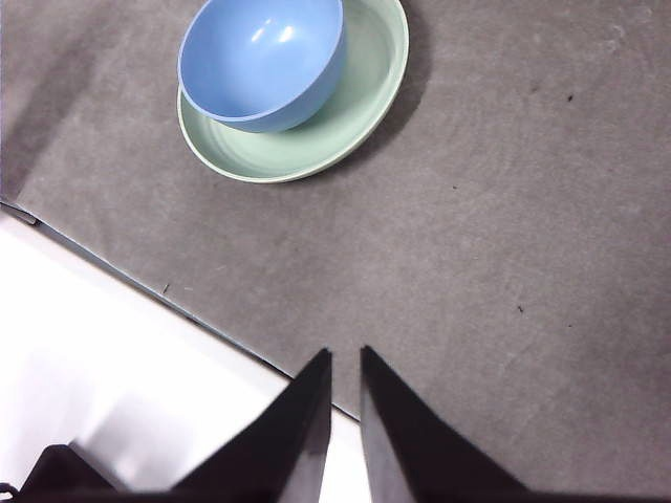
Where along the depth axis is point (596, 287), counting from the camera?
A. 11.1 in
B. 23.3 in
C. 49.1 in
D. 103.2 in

A

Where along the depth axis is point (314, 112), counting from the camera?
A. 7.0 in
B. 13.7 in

B

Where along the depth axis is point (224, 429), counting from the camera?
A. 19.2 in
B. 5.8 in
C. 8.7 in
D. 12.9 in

D

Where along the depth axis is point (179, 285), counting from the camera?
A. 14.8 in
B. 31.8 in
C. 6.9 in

A

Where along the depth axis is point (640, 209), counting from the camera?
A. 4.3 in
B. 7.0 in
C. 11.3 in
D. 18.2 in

C

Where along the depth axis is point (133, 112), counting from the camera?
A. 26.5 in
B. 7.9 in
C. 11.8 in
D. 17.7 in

D

